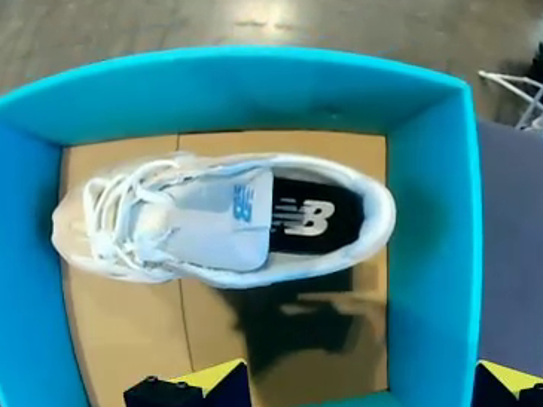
From the viewpoint of this photo, the spot at pixel (x=268, y=77) is 20 centimeters away.
Looking through the camera, the shoe seen at (x=225, y=222) is about 19 centimeters away.
Looking through the camera, the spot at pixel (x=380, y=355) is about 29 centimeters away.
A string stretched from the shoe seen at (x=225, y=222) to the spot at pixel (x=192, y=134) would measure 14 centimeters.
Seen from the camera, the spot at pixel (x=368, y=303) lies at a depth of 30 centimeters.
From the viewpoint of this photo, the spot at pixel (x=402, y=76) is 18 centimeters away.
Of the spot at pixel (x=458, y=361) and the spot at pixel (x=192, y=134), the one nearer the lens is the spot at pixel (x=458, y=361).
